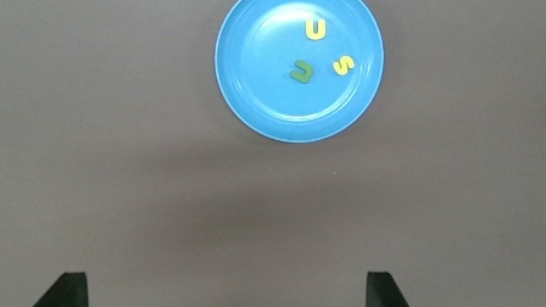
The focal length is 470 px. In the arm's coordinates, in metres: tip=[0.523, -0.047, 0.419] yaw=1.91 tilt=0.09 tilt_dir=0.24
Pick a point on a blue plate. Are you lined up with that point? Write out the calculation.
Blue plate: pixel (262, 91)
Where the gripper would land: (253, 93)
Offset right in the picture ≈ 0.012 m
Offset up in the picture ≈ 0.001 m
Picture right, in the arm's axes = (cos(yaw), sin(yaw)) = (cos(1.91), sin(1.91)) = (-0.333, 0.943)
Picture up, in the arm's axes = (-sin(yaw), cos(yaw)) = (-0.943, -0.333)
Move = offset right × picture right + offset up × picture up = 0.012 × (-0.333, 0.943) + 0.001 × (-0.943, -0.333) = (-0.005, 0.011) m
New position = tip + move = (0.523, -0.047) + (-0.005, 0.011) = (0.518, -0.036) m
Distance to move = √((-0.005)² + 0.011²) = 0.012 m
Lined up (within 0.02 m)? 0.012 < 0.02, so yes
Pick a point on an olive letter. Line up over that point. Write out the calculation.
Olive letter: pixel (301, 70)
Where the gripper would land: (253, 93)
Offset right in the picture ≈ 0.059 m
Offset up in the picture ≈ 0.027 m
Picture right, in the arm's axes = (cos(yaw), sin(yaw)) = (cos(1.91), sin(1.91)) = (-0.333, 0.943)
Picture up, in the arm's axes = (-sin(yaw), cos(yaw)) = (-0.943, -0.333)
Move = offset right × picture right + offset up × picture up = 0.059 × (-0.333, 0.943) + 0.027 × (-0.943, -0.333) = (-0.045, 0.047) m
New position = tip + move = (0.523, -0.047) + (-0.045, 0.047) = (0.478, 0.000) m
Distance to move = √((-0.045)² + 0.047²) = 0.065 m
Lined up before moving (within 0.02 m)? 0.065 ≥ 0.02, so no
